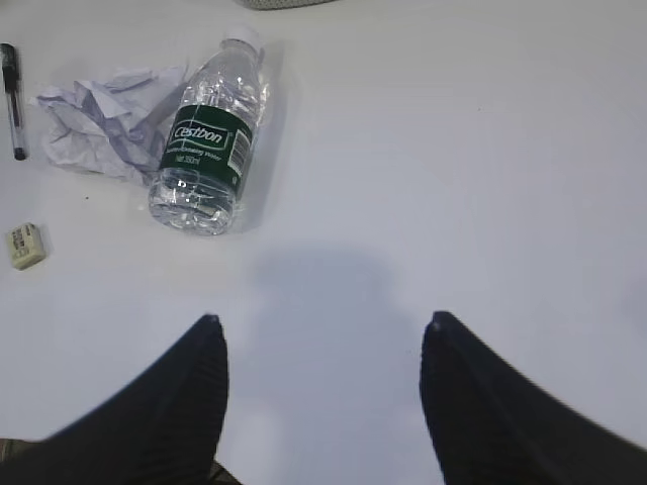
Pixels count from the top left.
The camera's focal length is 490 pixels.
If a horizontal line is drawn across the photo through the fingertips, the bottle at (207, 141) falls above it.
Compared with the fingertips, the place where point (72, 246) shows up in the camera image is higher.
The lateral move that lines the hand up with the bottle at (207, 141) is 0.075 metres left.
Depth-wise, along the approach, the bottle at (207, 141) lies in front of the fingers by 0.246 metres.
